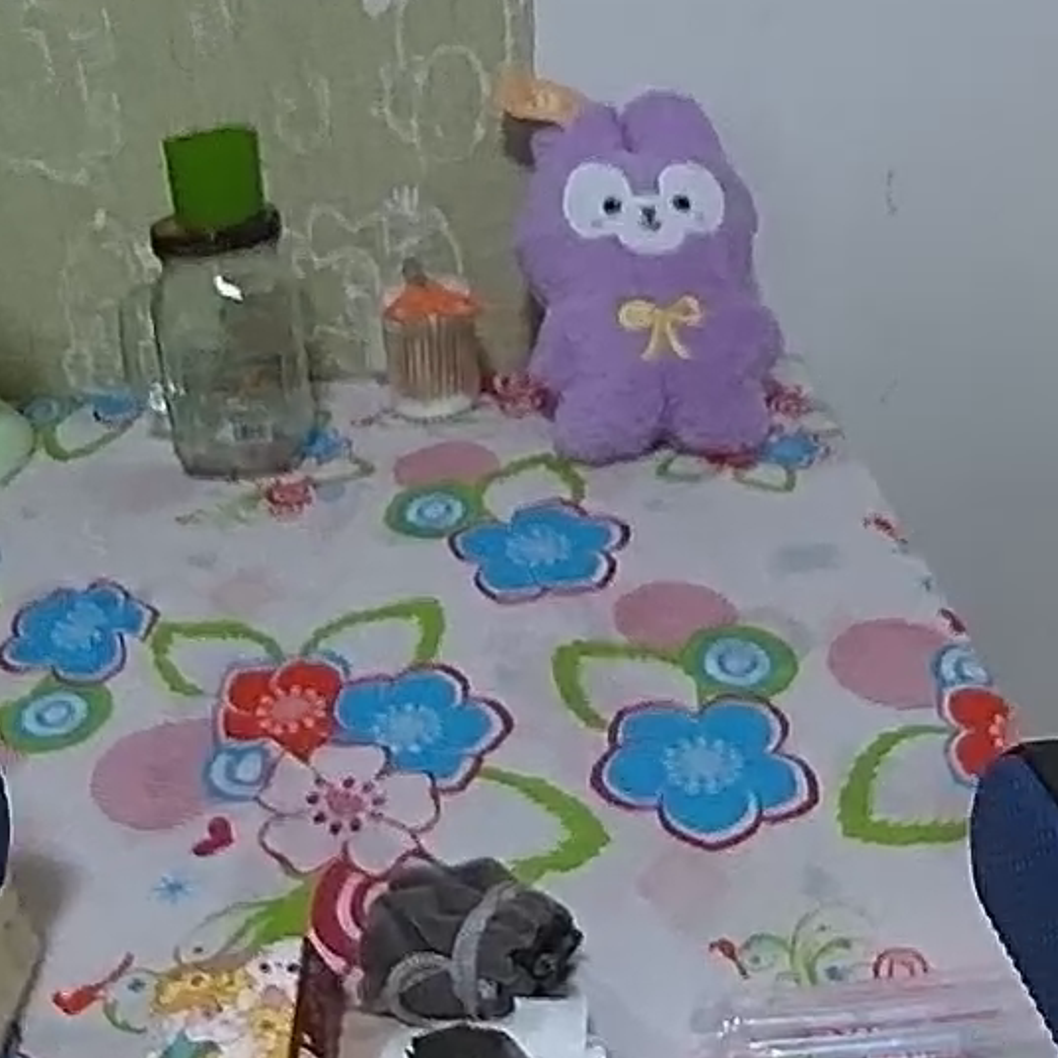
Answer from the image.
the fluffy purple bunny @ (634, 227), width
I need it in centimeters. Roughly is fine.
12

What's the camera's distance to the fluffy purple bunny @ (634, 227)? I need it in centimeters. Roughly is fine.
66

